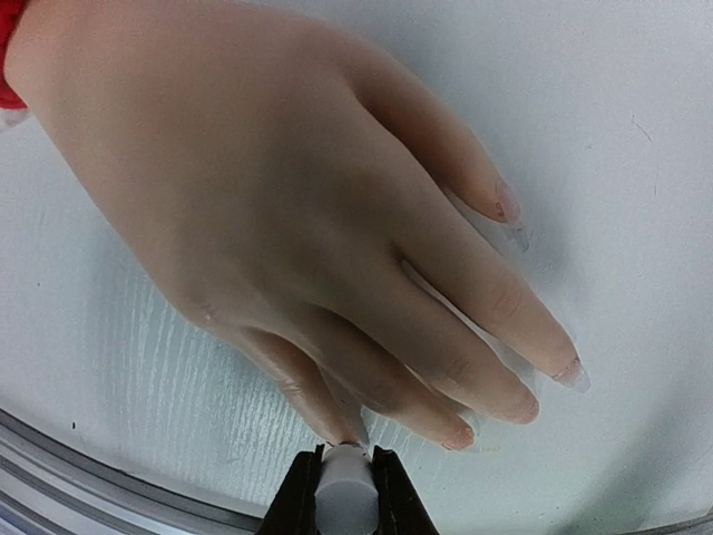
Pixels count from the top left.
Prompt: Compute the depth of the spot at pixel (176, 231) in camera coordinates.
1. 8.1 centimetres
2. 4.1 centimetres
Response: 1. 8.1 centimetres

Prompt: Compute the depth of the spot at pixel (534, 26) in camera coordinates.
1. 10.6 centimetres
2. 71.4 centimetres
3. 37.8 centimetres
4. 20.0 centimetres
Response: 1. 10.6 centimetres

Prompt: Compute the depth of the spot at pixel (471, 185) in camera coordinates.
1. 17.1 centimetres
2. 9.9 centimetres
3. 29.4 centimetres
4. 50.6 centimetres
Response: 2. 9.9 centimetres

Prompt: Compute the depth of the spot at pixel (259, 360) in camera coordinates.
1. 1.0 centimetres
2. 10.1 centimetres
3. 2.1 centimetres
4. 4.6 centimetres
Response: 2. 10.1 centimetres

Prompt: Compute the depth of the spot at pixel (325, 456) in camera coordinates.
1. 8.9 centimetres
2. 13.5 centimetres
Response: 1. 8.9 centimetres

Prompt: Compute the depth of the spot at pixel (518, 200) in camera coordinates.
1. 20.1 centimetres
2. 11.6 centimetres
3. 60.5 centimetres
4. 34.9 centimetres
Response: 2. 11.6 centimetres

